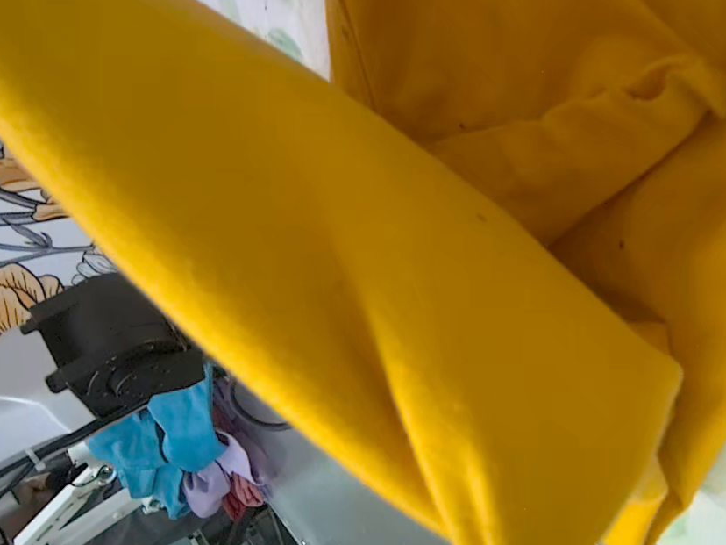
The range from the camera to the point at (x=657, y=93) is 0.12 m.
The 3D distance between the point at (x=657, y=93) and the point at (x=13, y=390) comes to 0.43 m.
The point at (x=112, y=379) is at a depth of 0.44 m.
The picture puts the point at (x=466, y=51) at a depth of 0.20 m.
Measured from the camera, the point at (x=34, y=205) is 0.74 m away.
